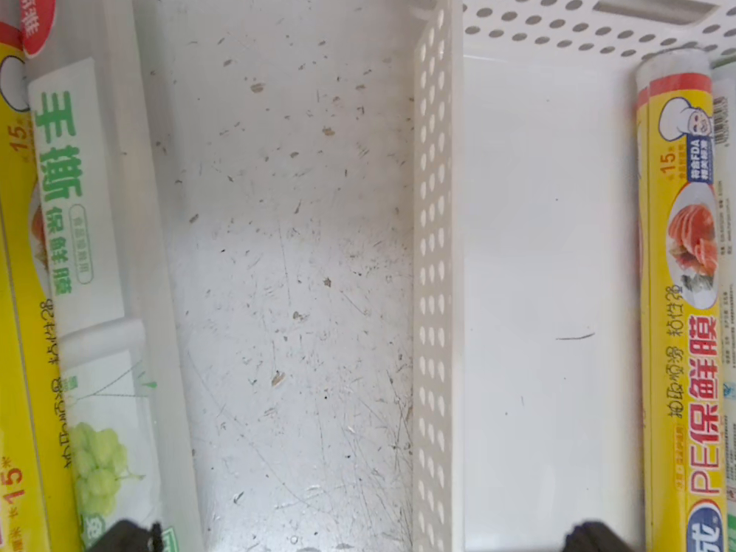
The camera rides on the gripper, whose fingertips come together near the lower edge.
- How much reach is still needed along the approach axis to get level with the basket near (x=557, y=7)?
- Around 24.0 cm forward.
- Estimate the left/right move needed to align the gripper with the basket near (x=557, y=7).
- 10.8 cm to the right.
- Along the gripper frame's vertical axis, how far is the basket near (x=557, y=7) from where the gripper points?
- Shift 8.4 cm up.
